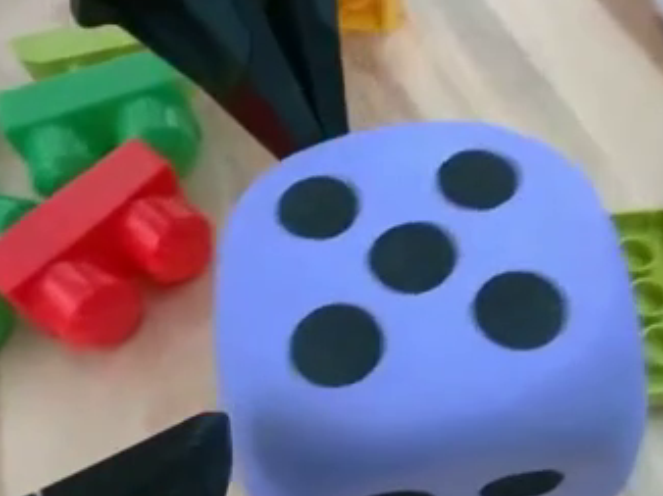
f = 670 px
**Question:** With 12 o'clock as straight ahead, which is closer to the direction of the long green brick located at <70, 115> for a viewer at the camera looking where it looks: 3 o'clock or 9 o'clock?
**Answer:** 9 o'clock

**Question:** If the gripper always grabs whichever remaining object is closest to the camera, would it grab the purple die located at <433, 350> later than the long green brick located at <70, 115>?
**Answer:** no

**Question:** Is the purple die located at <433, 350>'s center x pixel coordinate less than the long green brick located at <70, 115>'s?
**Answer:** no

**Question:** Suppose the purple die located at <433, 350> were placed in the long green brick located at <70, 115>'s spot. Would it appear larger in the camera image than it does now?
**Answer:** no

